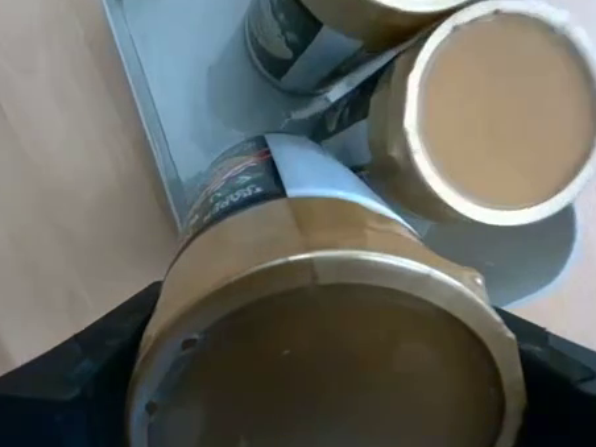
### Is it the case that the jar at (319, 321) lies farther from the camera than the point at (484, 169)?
no

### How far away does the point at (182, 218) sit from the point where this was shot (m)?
0.208 metres, roughly.

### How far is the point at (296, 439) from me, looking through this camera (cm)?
The camera is 6.9 centimetres from the point at (296, 439).

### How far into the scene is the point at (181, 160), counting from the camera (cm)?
Somewhere near 20.3 centimetres.

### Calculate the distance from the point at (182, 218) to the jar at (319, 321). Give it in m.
That's roughly 0.158 metres.

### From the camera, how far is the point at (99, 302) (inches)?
Somewhere near 7.9 inches.

